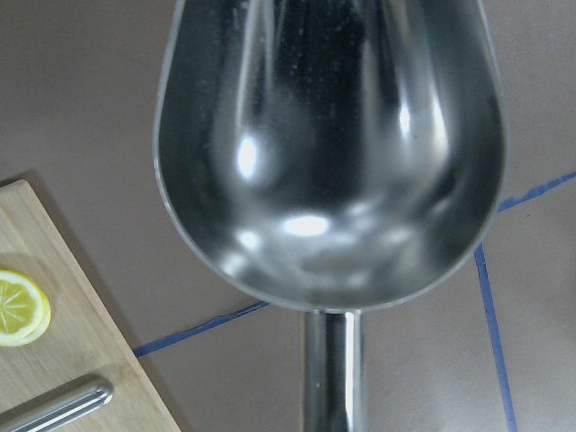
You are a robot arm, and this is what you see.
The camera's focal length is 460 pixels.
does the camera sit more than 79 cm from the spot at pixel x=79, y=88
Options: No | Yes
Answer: No
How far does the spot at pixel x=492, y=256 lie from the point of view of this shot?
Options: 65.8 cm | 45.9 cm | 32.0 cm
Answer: 45.9 cm
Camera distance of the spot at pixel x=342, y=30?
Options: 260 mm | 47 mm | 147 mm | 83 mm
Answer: 147 mm
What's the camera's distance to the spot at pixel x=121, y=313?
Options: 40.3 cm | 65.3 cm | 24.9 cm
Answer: 40.3 cm
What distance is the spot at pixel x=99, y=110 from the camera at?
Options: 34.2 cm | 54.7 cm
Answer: 34.2 cm
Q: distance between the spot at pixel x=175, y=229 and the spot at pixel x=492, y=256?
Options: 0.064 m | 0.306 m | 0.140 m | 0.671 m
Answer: 0.306 m
